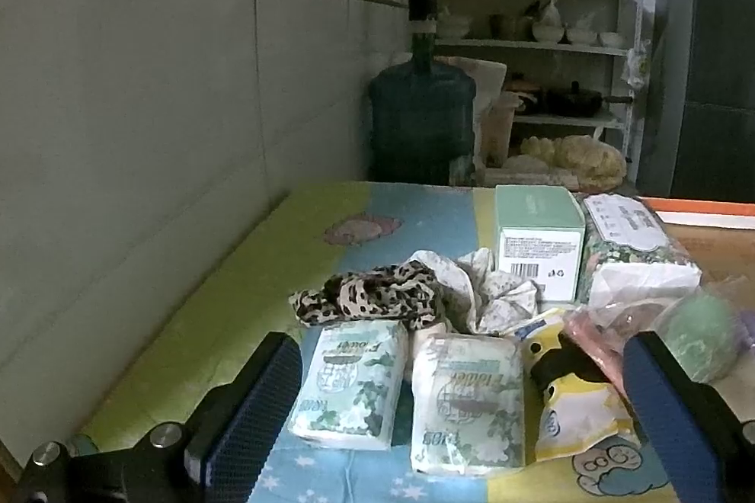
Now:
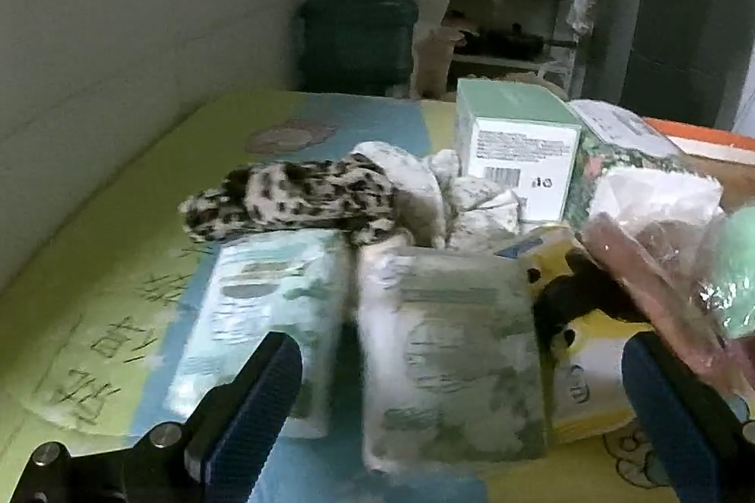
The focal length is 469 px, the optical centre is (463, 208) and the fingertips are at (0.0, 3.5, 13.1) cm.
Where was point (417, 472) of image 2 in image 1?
[442, 472]
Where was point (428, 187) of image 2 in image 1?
[465, 286]
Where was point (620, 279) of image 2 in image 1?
[589, 353]
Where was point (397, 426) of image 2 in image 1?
[430, 443]
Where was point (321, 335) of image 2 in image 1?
[388, 388]
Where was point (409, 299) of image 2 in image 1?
[442, 367]
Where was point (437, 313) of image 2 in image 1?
[459, 376]
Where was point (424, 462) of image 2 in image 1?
[445, 466]
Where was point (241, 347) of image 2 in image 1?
[338, 395]
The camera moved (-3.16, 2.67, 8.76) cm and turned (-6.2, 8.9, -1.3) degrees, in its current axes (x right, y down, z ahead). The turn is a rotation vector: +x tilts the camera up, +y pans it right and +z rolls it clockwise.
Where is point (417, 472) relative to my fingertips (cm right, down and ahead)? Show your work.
Match in image 1: (442, 472)
Lens distortion: too large to triangulate
Estimated depth ≈ 12.1 cm
Right of the camera ≈ -1.3 cm
Down from the camera ≈ 7.7 cm
Offset = (right, down, depth) - fingertips = (-1.3, 7.7, 12.1) - (0.0, 3.5, 13.1) = (-1.3, 4.2, -1.0) cm
If I closed now, would that point be between the fingertips? no
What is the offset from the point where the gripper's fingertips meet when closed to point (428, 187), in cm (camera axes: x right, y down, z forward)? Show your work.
Match in image 1: (465, 286)
Lens distortion: small
Without the rotation = (465, 286) rotated by (6.2, -8.9, 1.3) degrees = (391, 234)
Shift in y = 234 - 187 = 47 px
Pixels from centre = 234 - 208 = 26 px
Depth = (focal length * move down - pixels from centre * move ahead) / shift = (469 * 2.67 - 26 * 8.76) / 47 = (1252.23 - 227.76) / 47 = 1024.47 / 47 = 21.8 cm
Right of the camera = (x - centre x) * depth / focal length = (428 - 463) * 21.8 / 469 = -1.6 cm
Down from the camera = (y - centre y) * depth / focal length = (187 - 208) * 21.8 / 469 = -1.0 cm
Offset = (right, down, depth) - fingertips = (-1.6, -1.0, 21.8) - (0.0, 3.5, 13.1) = (-1.6, -4.5, 8.7) cm
If I closed now, would that point be between the fingertips? no
